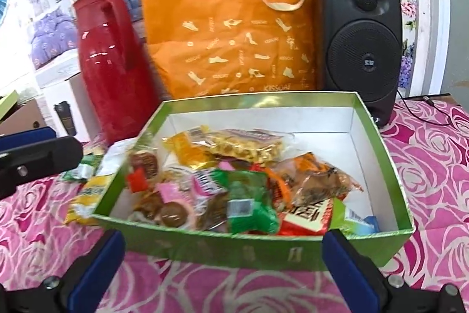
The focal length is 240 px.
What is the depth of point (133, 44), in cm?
31.3
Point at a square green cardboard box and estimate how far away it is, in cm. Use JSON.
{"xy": [333, 126], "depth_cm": 30.8}
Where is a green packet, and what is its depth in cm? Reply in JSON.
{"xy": [250, 211], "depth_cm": 16.9}
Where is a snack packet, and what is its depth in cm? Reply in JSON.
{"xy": [304, 180], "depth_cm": 18.4}
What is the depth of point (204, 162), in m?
0.27
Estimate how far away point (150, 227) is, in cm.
17.7
